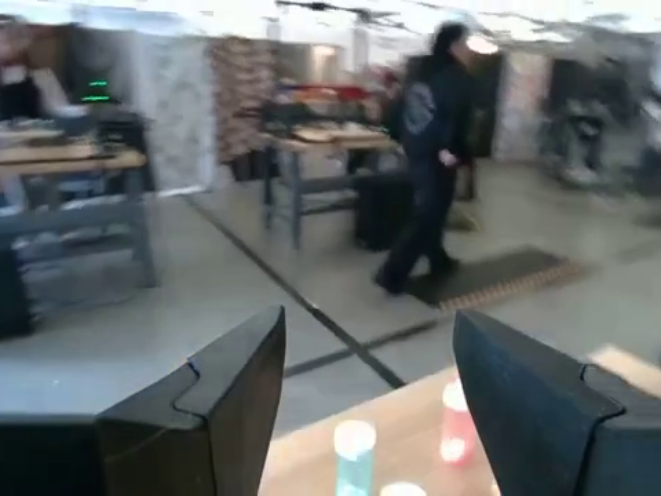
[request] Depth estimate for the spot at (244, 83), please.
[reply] 431 centimeters.
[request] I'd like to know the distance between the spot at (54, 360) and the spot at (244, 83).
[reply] 308 centimeters.
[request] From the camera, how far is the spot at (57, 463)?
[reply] 3 centimeters.
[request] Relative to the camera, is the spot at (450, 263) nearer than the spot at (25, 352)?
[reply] No.
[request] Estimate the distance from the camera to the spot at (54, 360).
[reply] 214 centimeters.
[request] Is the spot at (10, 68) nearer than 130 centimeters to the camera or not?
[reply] No.
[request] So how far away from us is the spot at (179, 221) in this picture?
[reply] 415 centimeters.
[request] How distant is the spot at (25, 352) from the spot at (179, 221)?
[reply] 210 centimeters.
